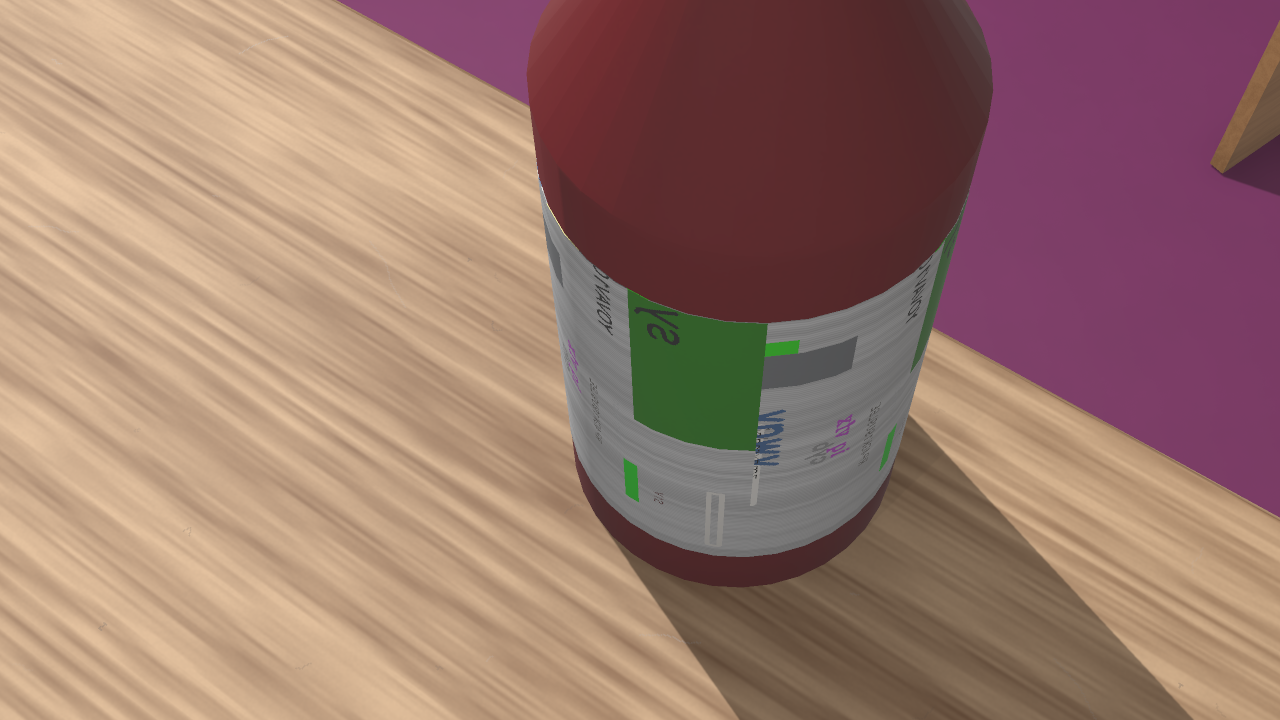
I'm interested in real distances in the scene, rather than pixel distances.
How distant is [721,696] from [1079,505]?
82 mm

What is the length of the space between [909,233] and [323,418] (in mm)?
154

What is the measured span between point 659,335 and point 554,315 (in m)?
0.109

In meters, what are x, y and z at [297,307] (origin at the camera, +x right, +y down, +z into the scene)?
(-0.075, -0.011, 0.327)

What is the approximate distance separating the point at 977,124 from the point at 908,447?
11.5 cm

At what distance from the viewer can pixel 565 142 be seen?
20.2cm

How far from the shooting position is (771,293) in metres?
0.202

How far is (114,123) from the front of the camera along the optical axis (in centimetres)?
35.5

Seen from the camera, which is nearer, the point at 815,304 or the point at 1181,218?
the point at 815,304

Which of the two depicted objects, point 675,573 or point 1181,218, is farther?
point 1181,218

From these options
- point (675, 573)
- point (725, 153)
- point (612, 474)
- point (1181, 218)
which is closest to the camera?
point (725, 153)

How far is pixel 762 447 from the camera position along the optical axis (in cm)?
24.1

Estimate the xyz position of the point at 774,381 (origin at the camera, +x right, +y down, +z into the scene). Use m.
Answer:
(0.020, 0.003, 0.223)

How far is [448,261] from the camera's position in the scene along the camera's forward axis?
33.3 centimetres

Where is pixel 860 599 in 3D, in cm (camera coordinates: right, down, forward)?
(4.3, 4.6, 29.0)

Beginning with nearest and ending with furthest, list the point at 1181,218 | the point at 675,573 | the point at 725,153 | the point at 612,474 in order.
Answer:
the point at 725,153
the point at 612,474
the point at 675,573
the point at 1181,218

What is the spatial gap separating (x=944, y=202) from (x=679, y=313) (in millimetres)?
39

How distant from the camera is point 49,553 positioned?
298mm

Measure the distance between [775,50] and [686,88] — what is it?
0.040 ft

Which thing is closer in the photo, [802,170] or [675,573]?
[802,170]

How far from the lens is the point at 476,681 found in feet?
0.928

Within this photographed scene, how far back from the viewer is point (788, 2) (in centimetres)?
18.0

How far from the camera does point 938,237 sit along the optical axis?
21.1cm
